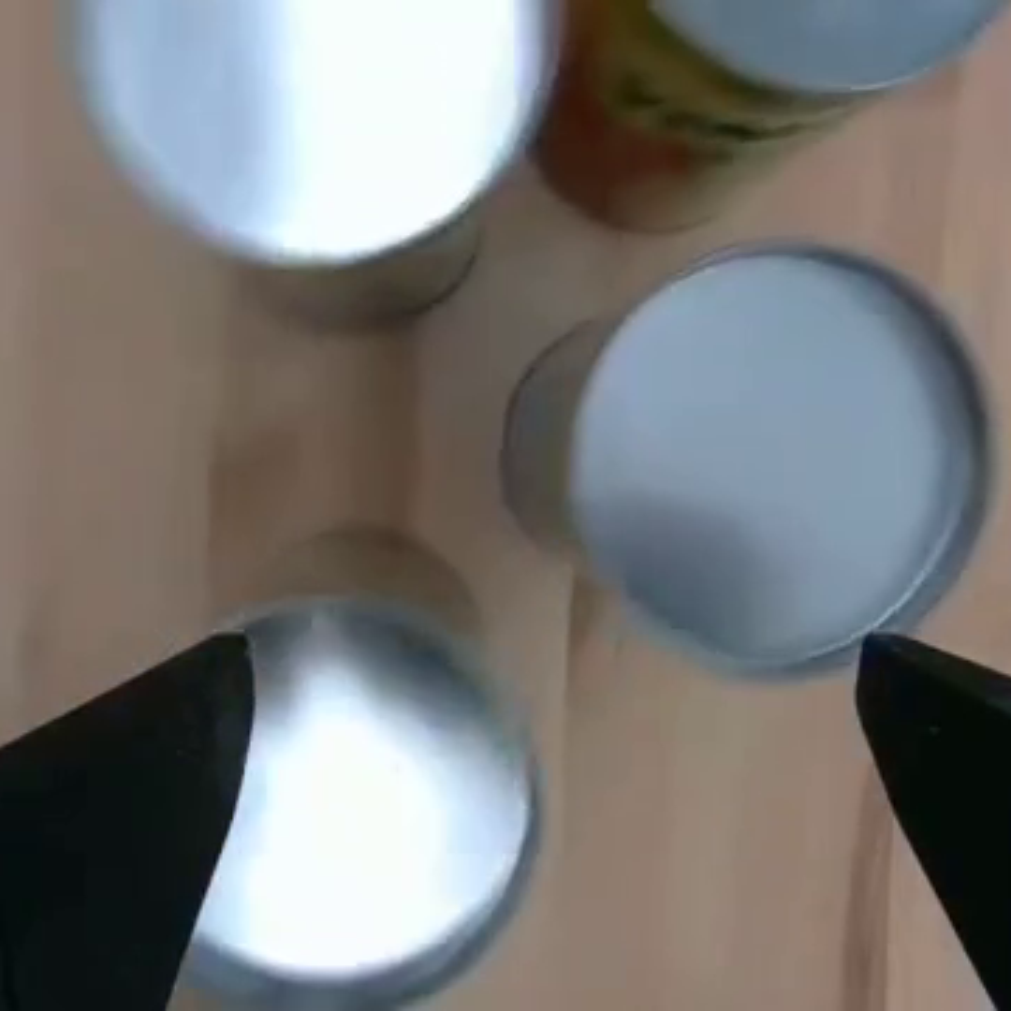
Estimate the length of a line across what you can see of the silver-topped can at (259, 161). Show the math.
Real span ~ 5.5 cm
Opposite edges: (119, 161), (509, 161)
Apparent span = 509 - 119 = 390 px
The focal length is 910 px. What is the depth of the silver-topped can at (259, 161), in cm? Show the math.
Distance from the camera = focal length * real span / apparent span = 910 * 5.5 / 390 = 12.8 cm
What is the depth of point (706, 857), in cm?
24.7
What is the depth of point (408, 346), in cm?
22.9
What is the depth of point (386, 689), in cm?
13.9
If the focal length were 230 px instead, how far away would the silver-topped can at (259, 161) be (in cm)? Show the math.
Distance from the camera = focal length * real span / apparent span = 230 * 5.5 / 390 = 3.2 cm
